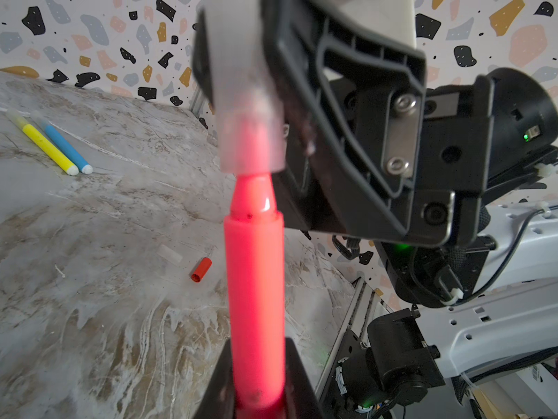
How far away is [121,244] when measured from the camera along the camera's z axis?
30.8cm

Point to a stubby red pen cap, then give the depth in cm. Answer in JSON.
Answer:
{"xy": [201, 269], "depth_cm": 34.6}

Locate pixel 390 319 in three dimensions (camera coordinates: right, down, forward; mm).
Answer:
(154, 143, 332)

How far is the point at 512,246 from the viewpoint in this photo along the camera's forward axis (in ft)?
0.669

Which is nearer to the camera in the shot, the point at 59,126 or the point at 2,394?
the point at 2,394

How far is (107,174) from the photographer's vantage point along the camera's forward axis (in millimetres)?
376

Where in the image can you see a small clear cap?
(169, 252)

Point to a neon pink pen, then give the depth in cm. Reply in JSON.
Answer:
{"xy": [255, 290], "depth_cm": 5.7}

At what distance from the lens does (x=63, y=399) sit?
182 mm

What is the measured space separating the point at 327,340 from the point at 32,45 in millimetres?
754

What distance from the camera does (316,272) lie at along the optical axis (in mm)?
548

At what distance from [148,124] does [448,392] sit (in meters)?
0.895

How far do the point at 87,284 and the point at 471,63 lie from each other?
2.448 feet

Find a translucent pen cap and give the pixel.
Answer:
[248,119]

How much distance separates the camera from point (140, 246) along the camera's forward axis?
0.323m

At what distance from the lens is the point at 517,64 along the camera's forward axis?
0.488 metres

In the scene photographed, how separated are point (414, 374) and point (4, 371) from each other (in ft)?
1.358

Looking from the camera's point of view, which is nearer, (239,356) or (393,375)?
(239,356)

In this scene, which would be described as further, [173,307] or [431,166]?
[173,307]

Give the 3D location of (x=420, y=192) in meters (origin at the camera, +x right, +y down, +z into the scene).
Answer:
(0.054, -0.006, 0.095)

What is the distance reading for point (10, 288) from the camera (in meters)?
0.209
